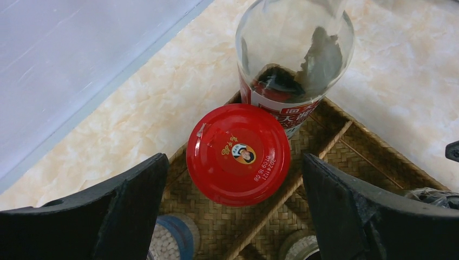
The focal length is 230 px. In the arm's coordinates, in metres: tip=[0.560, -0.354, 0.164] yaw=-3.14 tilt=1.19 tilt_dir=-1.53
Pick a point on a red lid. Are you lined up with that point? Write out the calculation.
Red lid: pixel (238, 149)
Going straight down, the gripper lands at: (233, 160)
Offset right in the picture ≈ 0.003 m
Offset up in the picture ≈ 0.005 m
Picture right, in the arm's axes = (cos(yaw), sin(yaw)) = (cos(-3.14), sin(-3.14)) = (-1.000, -0.002)
Picture up, in the arm's axes = (-sin(yaw), cos(yaw)) = (0.002, -1.000)
Move = offset right × picture right + offset up × picture up = 0.003 × (-1.000, -0.002) + 0.005 × (0.002, -1.000) = (-0.003, -0.005) m
Target = tip + move = (0.560, -0.354) + (-0.003, -0.005) = (0.557, -0.359) m
Distance to move = √((-0.003)² + (-0.005)²) = 0.006 m
Lined up (within 0.02 m)? 0.006 < 0.02, so yes
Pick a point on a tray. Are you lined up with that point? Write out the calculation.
Tray: pixel (250, 235)
Going straight down, the gripper lands at: (233, 160)
Offset right in the picture ≈ 0.009 m
Offset up in the picture ≈ -0.052 m
Picture right, in the arm's axes = (cos(yaw), sin(yaw)) = (cos(-3.14), sin(-3.14)) = (-1.000, -0.002)
Picture up, in the arm's axes = (-sin(yaw), cos(yaw)) = (0.002, -1.000)
Move = offset right × picture right + offset up × picture up = 0.009 × (-1.000, -0.002) + (-0.052) × (0.002, -1.000) = (-0.009, 0.052) m
Target = tip + move = (0.560, -0.354) + (-0.009, 0.052) = (0.551, -0.302) m
Distance to move = √((-0.009)² + 0.052²) = 0.053 m
Lined up (within 0.02 m)? 0.053 ≥ 0.02, so no
